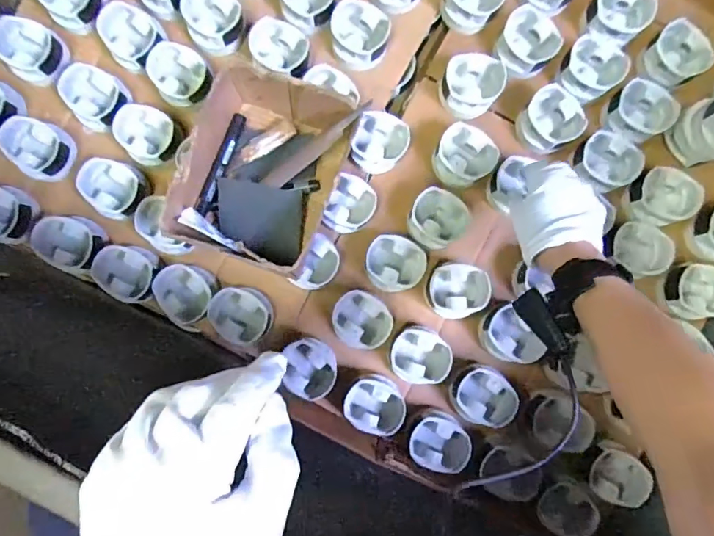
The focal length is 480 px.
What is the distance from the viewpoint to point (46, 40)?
2.074 feet

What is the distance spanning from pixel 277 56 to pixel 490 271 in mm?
403

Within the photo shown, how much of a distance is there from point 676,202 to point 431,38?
0.401 m

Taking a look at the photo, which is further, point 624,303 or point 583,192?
point 583,192

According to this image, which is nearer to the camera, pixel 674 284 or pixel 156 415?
pixel 156 415

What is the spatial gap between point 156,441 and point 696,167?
29.01 inches

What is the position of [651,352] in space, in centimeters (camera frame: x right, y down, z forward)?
(21.5, 6.2, 36.1)

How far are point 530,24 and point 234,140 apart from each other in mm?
418

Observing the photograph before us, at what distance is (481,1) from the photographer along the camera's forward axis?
2.143ft

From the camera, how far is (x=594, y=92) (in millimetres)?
655

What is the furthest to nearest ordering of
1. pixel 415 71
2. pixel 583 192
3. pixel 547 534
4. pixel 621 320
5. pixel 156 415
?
pixel 415 71 > pixel 547 534 > pixel 583 192 > pixel 621 320 > pixel 156 415

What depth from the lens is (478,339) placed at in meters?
0.651

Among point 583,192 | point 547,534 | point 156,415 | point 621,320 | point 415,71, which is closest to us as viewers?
point 156,415

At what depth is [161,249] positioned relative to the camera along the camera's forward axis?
62.6 cm

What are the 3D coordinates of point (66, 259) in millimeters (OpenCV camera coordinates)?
(-376, -11, 609)

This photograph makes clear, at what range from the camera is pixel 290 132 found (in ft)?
1.949

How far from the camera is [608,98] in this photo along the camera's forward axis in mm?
665

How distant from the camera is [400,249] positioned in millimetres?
621

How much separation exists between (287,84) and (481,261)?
1.120ft

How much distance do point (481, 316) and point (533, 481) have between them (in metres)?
0.213

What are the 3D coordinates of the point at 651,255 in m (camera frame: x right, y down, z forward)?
(0.382, -0.016, 0.649)

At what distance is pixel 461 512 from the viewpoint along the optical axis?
58.8cm

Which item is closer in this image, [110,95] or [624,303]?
[624,303]
